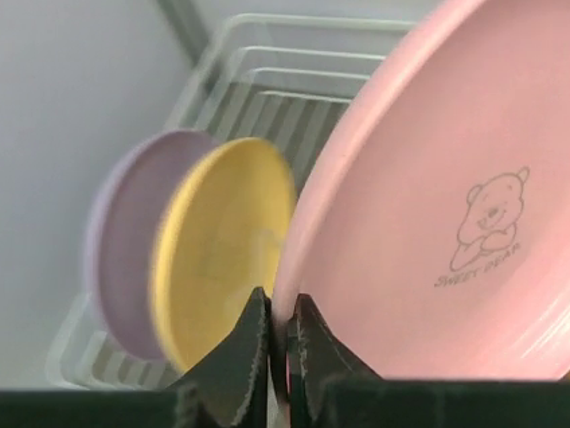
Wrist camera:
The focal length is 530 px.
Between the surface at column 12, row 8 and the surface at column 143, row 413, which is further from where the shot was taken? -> the surface at column 12, row 8
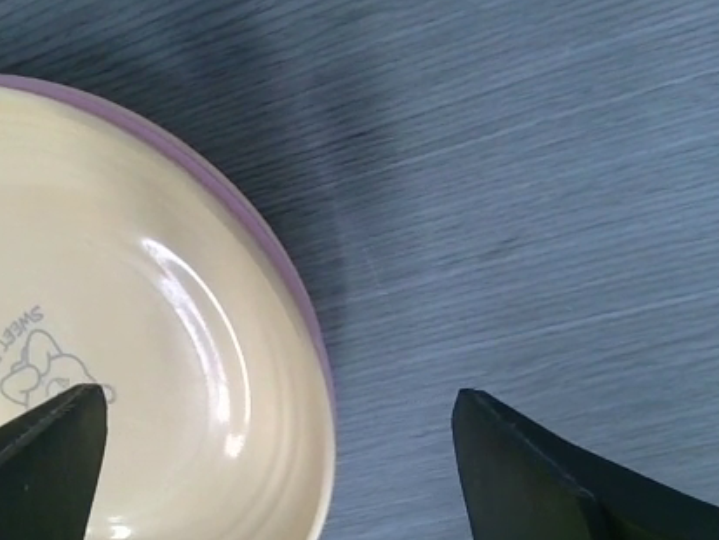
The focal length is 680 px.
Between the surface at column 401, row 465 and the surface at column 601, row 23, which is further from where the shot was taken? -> the surface at column 401, row 465
